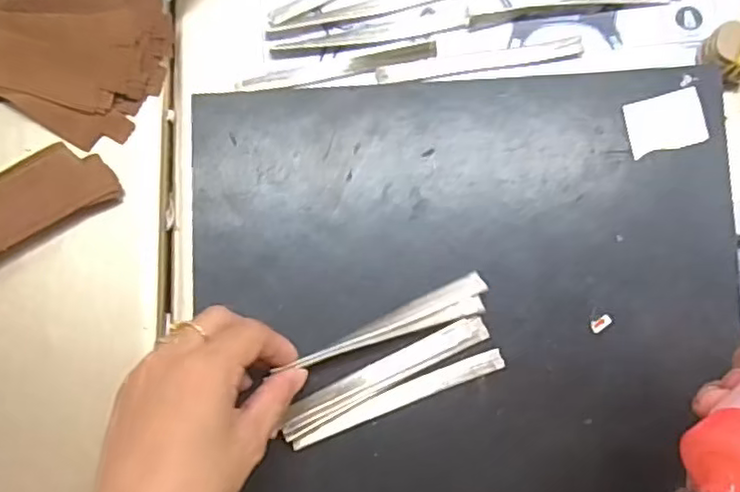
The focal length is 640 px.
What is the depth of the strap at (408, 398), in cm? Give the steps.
Edges: (288, 442), (501, 357)
Physical span ≈ 12.4 cm
Apparent span = √((501 − 288)² + (442 − 357)²) = 229 px
Distance from the camera = focal length × physical span ÷ apparent span = 640 × 12.4 ÷ 229 = 34.7 cm
